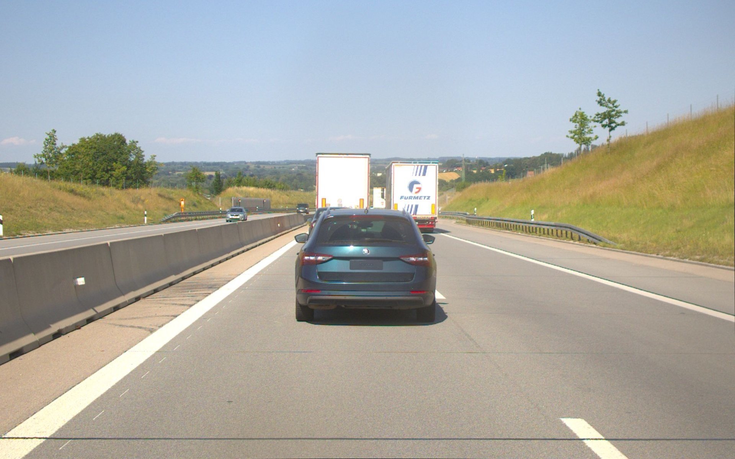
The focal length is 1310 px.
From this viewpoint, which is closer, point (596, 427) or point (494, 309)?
point (596, 427)

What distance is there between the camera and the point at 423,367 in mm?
12135

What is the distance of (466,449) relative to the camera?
8174 mm

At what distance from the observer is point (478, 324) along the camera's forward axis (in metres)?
16.6

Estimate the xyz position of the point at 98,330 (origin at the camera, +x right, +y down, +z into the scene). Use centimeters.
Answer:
(-327, 129, 1610)

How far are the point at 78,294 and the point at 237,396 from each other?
23.4 feet

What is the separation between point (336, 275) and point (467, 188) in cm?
5729

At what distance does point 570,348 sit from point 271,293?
875 cm

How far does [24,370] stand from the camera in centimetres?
1221

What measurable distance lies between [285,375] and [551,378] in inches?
92.1

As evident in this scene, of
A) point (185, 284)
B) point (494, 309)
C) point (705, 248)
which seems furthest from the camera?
point (705, 248)

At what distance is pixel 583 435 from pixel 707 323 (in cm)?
904

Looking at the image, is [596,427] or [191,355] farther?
[191,355]

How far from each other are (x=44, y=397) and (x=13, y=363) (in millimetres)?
2803

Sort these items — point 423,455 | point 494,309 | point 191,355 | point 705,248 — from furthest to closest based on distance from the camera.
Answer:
point 705,248
point 494,309
point 191,355
point 423,455

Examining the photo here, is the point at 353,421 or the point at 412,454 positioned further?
the point at 353,421

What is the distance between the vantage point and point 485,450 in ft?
26.2

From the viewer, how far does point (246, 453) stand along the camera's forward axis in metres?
7.96

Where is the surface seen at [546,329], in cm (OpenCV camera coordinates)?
(221, 127, 1601)

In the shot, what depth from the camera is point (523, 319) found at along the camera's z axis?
17353mm

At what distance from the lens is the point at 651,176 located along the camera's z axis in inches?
2514

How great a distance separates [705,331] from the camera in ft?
52.1

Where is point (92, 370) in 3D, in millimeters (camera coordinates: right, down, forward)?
(-2481, 1311, 11919)
